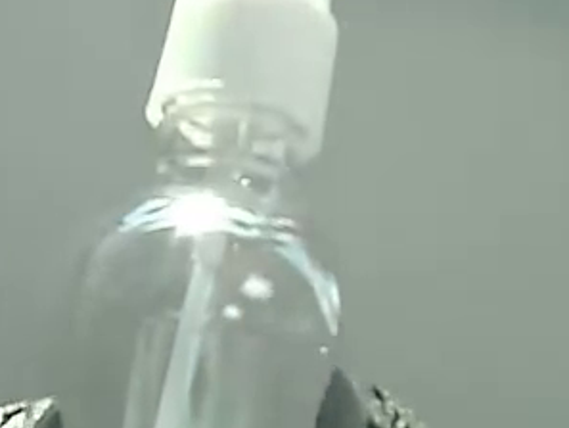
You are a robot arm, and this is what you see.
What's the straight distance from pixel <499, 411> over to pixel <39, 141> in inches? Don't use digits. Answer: six inches
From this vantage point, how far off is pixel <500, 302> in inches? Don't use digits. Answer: ten inches
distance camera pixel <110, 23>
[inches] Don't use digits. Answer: ten inches
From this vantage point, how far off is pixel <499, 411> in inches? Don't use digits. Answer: eleven inches
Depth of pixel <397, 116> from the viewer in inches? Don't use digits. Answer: ten inches
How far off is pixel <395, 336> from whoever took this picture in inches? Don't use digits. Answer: ten inches
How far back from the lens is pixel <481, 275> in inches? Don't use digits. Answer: ten inches
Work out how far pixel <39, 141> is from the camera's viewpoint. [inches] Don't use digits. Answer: ten inches
